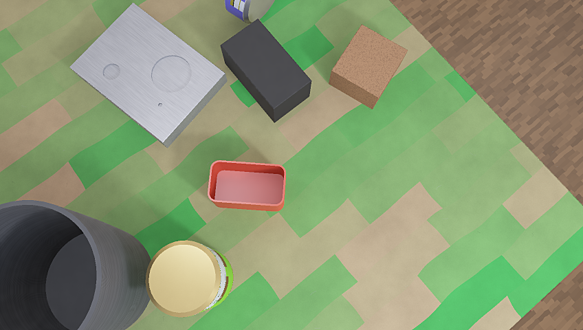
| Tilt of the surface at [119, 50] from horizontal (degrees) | 0 degrees |
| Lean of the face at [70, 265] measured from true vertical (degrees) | 90 degrees |
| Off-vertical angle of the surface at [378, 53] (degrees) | 90 degrees |
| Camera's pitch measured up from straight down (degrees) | 13 degrees |
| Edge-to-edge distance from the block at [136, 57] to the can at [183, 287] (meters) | 0.125 meters |
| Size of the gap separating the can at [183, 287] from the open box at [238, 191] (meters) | 0.048 meters |
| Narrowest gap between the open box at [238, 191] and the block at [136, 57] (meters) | 0.065 meters |
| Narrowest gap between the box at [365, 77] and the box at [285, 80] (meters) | 0.029 meters |
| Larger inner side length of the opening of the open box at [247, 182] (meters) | 0.078 meters |
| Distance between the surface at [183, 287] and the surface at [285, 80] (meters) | 0.250 meters |
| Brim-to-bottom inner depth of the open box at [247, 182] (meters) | 0.042 meters |
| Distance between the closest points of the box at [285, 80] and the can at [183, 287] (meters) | 0.164 meters |
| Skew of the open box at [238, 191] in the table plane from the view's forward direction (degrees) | 90 degrees |
